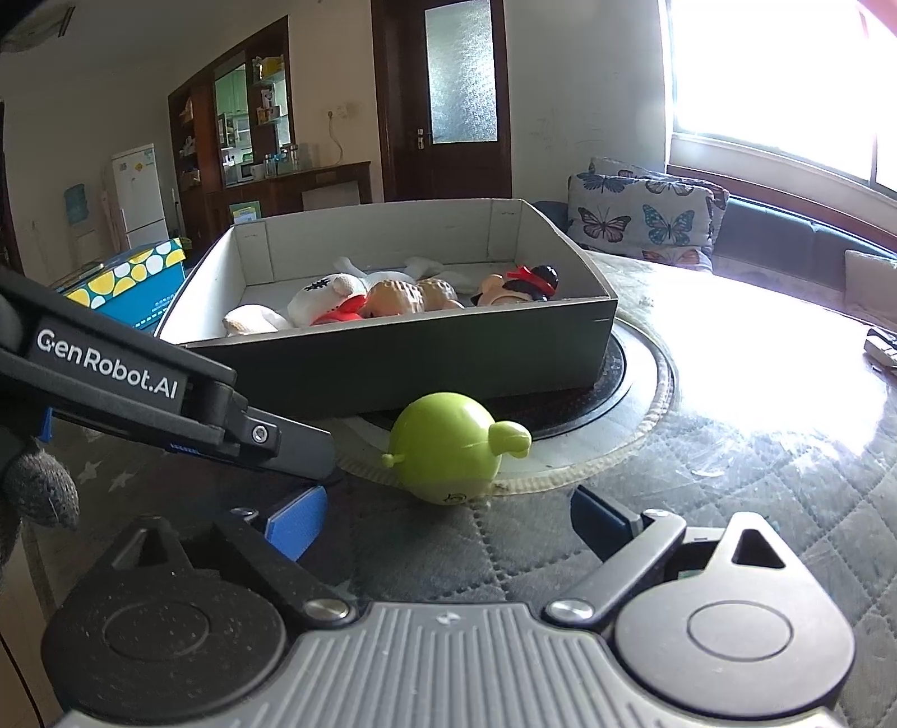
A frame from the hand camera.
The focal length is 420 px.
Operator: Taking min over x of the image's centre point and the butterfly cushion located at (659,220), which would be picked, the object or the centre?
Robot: the centre
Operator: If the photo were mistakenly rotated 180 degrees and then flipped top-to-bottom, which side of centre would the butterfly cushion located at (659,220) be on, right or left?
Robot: left
